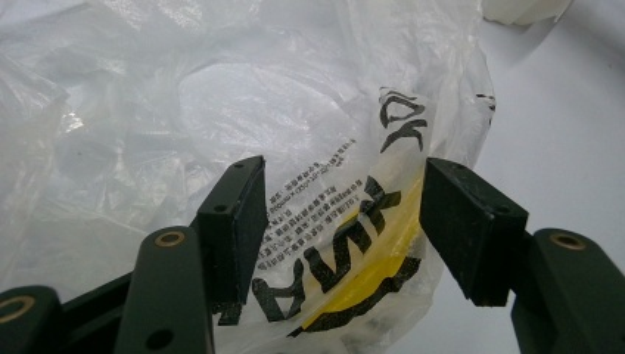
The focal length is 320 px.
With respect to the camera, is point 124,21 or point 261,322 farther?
point 124,21

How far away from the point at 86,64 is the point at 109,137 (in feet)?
0.173

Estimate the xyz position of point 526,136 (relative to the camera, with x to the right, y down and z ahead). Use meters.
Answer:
(0.164, -0.031, 0.244)

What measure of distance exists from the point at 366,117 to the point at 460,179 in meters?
0.117

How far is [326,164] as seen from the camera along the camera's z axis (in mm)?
169

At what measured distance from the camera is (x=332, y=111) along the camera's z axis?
19.5 cm

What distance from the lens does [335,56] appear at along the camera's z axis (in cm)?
22.2

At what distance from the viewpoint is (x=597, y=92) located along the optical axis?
0.299 metres

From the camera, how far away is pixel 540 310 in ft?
0.204

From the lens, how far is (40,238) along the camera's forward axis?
5.06 inches

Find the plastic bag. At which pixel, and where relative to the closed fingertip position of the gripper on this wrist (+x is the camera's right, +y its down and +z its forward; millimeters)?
(223, 111), offset (-59, -38, 65)

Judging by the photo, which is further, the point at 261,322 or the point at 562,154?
the point at 562,154

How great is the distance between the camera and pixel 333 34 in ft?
0.767

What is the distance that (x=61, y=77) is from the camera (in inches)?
6.34

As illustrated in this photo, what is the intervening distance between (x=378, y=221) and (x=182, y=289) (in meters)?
0.079

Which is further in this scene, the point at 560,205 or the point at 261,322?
the point at 560,205

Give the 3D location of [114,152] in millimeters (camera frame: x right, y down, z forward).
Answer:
(-91, -11, 145)
